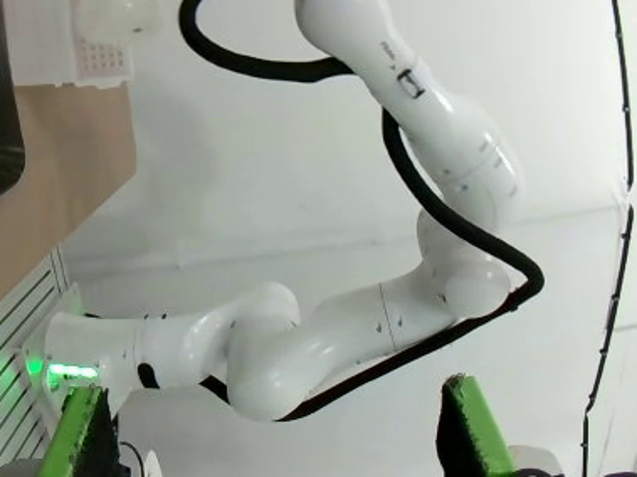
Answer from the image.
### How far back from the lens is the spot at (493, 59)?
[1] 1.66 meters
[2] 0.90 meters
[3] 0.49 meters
[1]

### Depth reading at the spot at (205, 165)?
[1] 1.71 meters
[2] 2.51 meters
[1]

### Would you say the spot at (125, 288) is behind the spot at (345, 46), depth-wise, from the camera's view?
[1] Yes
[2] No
[1]

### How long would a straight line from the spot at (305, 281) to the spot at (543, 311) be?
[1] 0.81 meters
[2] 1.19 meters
[1]

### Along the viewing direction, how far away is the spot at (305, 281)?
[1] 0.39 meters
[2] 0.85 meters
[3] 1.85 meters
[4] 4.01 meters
[3]

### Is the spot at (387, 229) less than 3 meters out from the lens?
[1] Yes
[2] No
[1]

